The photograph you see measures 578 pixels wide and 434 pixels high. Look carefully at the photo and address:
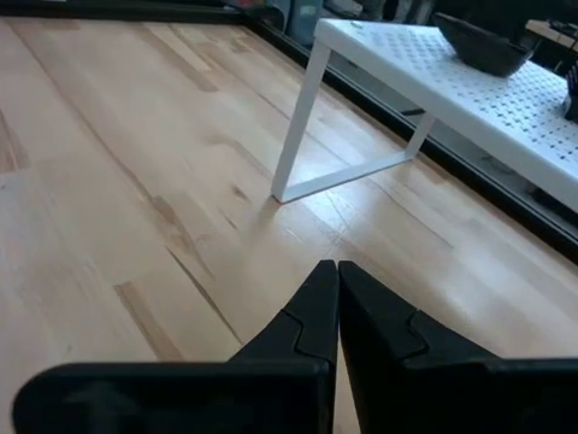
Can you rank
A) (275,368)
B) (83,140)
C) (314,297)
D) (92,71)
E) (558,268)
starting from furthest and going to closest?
1. (92,71)
2. (558,268)
3. (83,140)
4. (314,297)
5. (275,368)

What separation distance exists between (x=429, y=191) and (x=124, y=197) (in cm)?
31.5

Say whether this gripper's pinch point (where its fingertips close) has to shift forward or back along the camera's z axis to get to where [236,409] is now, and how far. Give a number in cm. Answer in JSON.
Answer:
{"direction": "back", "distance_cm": 7.2}

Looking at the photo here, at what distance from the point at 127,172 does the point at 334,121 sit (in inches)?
10.70

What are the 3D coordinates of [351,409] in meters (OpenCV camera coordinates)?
(0.036, 0.112, 0.228)

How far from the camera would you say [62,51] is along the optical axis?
44.2cm

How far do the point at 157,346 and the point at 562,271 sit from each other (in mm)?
396

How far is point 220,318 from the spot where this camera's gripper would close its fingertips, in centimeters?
16.0

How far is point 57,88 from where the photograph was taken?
1.268 feet

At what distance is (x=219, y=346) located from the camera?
0.236m

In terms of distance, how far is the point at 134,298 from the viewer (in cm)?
24.5

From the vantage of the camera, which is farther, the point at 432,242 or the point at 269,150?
the point at 269,150

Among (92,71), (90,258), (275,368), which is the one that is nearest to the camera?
(275,368)

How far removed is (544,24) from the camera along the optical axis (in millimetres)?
2453

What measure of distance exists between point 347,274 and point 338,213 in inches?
10.62

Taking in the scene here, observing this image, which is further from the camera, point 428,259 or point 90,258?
point 428,259

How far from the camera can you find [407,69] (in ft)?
0.735

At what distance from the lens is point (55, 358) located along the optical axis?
0.682 ft

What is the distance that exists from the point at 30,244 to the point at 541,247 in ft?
1.538

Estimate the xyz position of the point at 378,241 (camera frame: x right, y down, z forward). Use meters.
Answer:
(0.080, 0.022, 0.347)

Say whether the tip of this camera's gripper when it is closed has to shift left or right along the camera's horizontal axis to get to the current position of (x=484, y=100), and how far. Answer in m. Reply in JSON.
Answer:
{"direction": "right", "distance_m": 0.100}

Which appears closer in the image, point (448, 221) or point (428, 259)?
point (428, 259)

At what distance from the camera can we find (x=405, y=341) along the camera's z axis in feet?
0.205

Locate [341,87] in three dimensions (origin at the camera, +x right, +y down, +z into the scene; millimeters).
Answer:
(78, -191, 573)

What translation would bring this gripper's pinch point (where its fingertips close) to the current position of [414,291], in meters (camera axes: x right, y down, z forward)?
(0.086, 0.042, 0.205)

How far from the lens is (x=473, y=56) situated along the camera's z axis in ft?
0.888

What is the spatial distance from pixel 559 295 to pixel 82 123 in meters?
0.470
